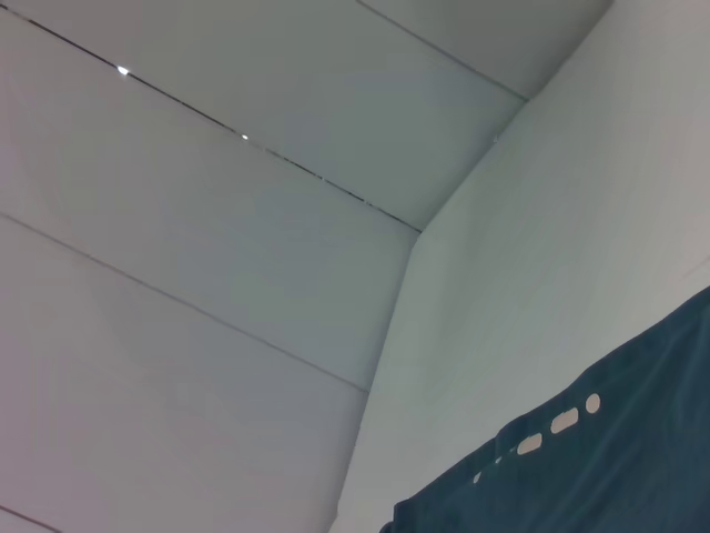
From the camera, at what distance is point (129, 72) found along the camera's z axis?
4.143 ft

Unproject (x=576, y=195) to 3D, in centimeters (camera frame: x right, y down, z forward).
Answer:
(23.2, -7.9, 72.9)

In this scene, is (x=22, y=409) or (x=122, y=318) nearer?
(x=22, y=409)

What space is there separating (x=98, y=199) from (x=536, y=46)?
2.482 ft

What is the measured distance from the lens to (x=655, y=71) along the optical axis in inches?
27.31

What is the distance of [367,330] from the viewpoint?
1.229m

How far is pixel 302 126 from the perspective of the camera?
4.133ft

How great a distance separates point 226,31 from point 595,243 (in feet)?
2.557

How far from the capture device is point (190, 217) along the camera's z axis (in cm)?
120.5

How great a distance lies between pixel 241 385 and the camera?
1083mm

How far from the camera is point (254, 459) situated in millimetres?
1026

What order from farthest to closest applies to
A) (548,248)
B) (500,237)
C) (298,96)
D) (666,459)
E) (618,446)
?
(298,96)
(500,237)
(548,248)
(618,446)
(666,459)

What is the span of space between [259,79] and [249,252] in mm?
309

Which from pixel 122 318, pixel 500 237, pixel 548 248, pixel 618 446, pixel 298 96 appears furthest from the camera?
pixel 298 96

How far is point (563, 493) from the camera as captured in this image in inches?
19.19

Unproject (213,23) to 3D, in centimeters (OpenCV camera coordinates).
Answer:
(-24.9, -41.4, 114.1)

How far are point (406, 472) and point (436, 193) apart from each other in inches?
24.88

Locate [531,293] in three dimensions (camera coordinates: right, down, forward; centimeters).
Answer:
(18.0, 2.6, 71.3)

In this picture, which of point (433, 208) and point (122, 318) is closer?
point (122, 318)

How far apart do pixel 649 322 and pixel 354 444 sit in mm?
690

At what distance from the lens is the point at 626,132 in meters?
0.687

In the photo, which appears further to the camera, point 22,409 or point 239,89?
point 239,89

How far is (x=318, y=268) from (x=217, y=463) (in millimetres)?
408
